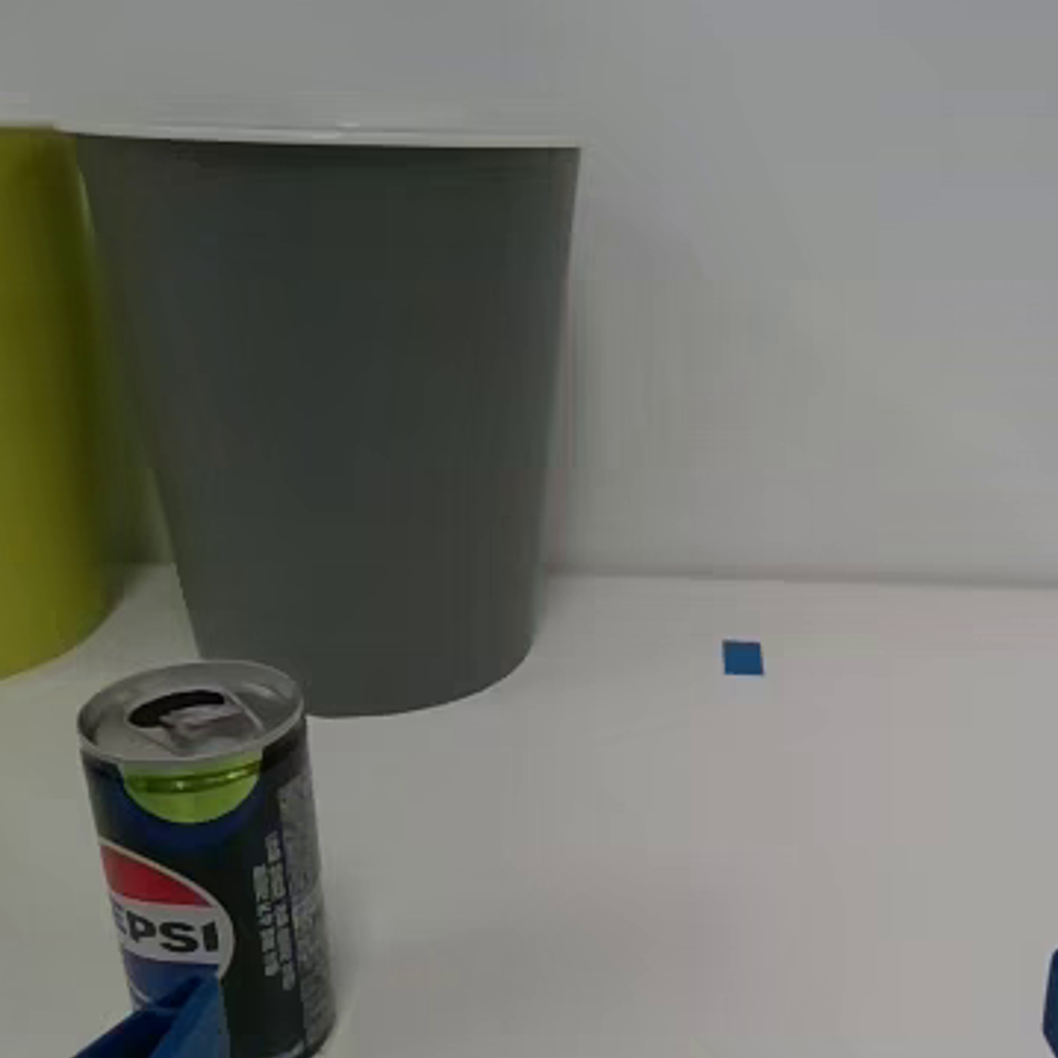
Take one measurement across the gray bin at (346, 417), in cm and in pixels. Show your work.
Physical size ≈ 16.3 cm
Edges: (142, 419), (549, 432)
Size in the image = √((549 − 142)² + (432 − 419)²) = 407 px
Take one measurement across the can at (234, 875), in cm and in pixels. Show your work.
Physical size ≈ 4.9 cm
Edges: (110, 888), (318, 867)
Size in the image = √((318 − 110)² + (888 − 867)²) = 209 px
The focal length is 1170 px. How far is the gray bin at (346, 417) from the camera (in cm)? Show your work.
Distance from the camera = focal length × physical size ÷ size in the image = 1170 × 16.3 ÷ 407 = 46.9 cm
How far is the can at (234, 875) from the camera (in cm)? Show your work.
Distance from the camera = focal length × physical size ÷ size in the image = 1170 × 4.9 ÷ 209 = 27.4 cm
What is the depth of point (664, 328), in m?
0.60
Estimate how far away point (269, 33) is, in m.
0.53
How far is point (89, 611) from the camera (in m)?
0.56
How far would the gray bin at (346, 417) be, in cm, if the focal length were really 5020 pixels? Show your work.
Distance from the camera = focal length × physical size ÷ size in the image = 5020 × 16.3 ÷ 407 = 201.0 cm
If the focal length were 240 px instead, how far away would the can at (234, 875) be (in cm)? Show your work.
Distance from the camera = focal length × physical size ÷ size in the image = 240 × 4.9 ÷ 209 = 5.6 cm
